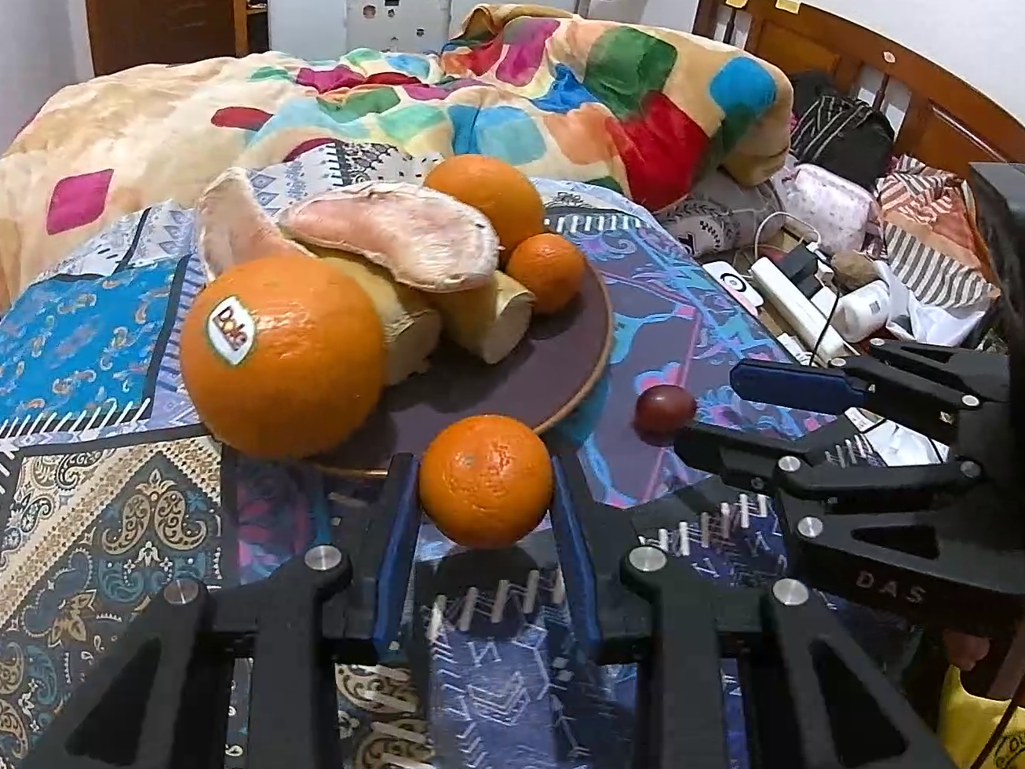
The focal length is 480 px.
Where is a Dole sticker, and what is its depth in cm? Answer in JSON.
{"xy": [232, 331], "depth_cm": 11.3}
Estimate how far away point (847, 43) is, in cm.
81.9
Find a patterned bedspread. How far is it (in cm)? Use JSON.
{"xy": [95, 508], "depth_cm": 13.6}
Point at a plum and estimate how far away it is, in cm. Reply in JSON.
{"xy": [665, 408], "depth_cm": 18.1}
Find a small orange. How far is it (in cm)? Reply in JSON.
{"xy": [487, 479], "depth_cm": 10.5}
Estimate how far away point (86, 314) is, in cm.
21.0
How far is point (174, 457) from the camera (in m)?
0.159
